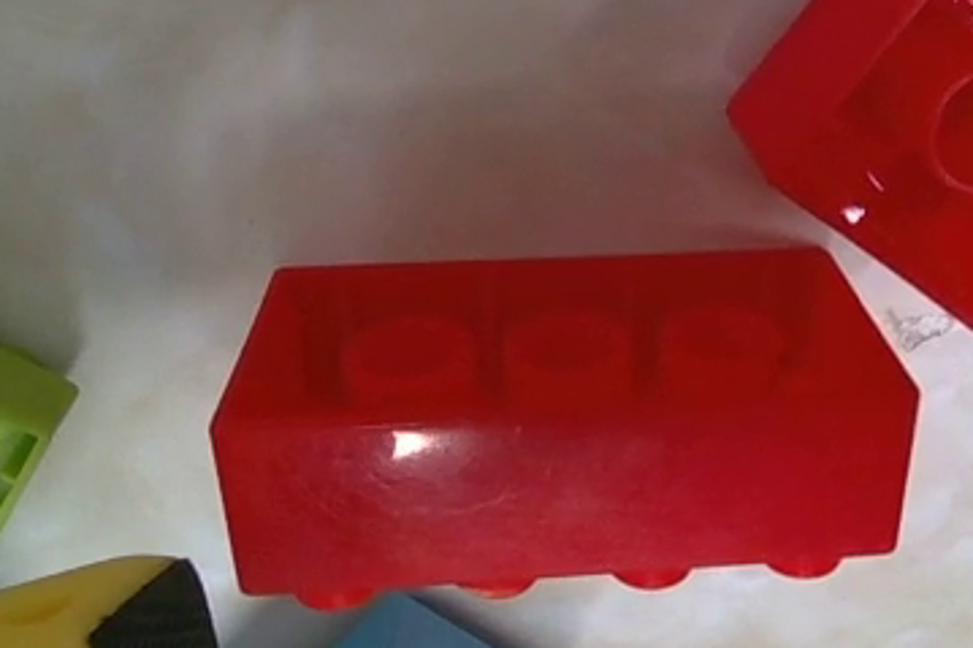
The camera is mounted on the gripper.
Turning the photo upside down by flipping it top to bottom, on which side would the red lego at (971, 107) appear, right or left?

right

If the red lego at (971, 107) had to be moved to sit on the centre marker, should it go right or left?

left

